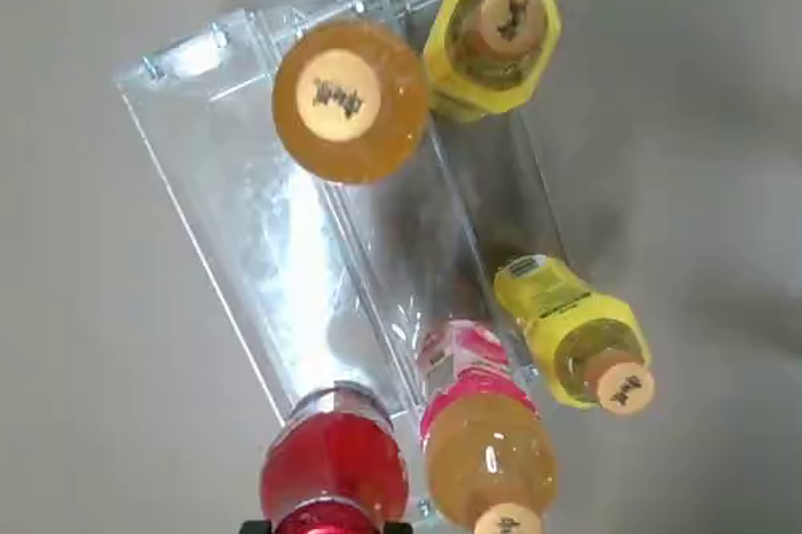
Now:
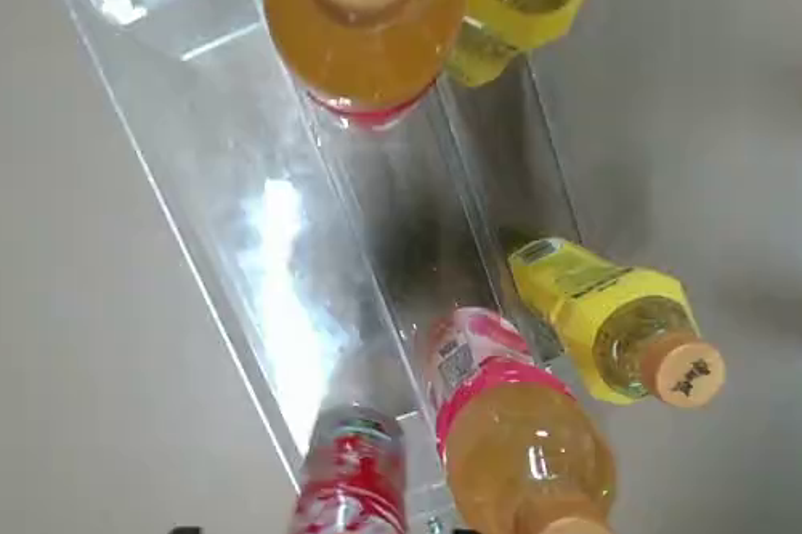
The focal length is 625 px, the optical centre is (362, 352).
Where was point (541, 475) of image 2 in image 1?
[493, 469]
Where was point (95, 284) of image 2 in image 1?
[136, 293]
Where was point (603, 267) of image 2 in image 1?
[573, 287]
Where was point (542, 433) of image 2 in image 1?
[499, 436]
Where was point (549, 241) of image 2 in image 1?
[534, 257]
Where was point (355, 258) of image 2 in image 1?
[355, 284]
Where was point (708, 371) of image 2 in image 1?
[640, 385]
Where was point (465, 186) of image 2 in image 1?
[461, 208]
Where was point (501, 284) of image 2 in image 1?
[490, 297]
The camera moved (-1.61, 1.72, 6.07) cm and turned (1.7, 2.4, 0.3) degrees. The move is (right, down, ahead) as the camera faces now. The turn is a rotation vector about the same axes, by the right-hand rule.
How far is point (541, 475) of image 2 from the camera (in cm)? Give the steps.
In image 1: (493, 469)
Lens distortion: small
Corrected for the turn = (493, 469) rotated by (-1.7, -2.4, -0.3) degrees = (467, 487)
Shift in x = 467 - 541 = -74 px
Pixels from centre = 467 - 362 = 105 px
Depth = (focal length * move right - pixels from centre * move ahead) / shift = (625 * (-1.61) - 105 * 6.07) / (-74) = (-1006.25 - 637.35) / (-74) = -1643.6 / (-74) = 22.2 cm
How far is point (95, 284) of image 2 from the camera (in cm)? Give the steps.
In image 1: (136, 293)
Lens distortion: small
Corrected for the turn = (136, 293) rotated by (-1.7, -2.4, -0.3) degrees = (106, 312)
Shift in y = 312 - 284 = 28 px
Pixels from centre = 312 - 352 = -40 px
Depth = (focal length * move down - pixels from centre * move ahead) / shift = (625 * 1.72 - (-40) * 6.07) / 28 = (1075 - (-242.8)) / 28 = 1317.8 / 28 = 47.1 cm
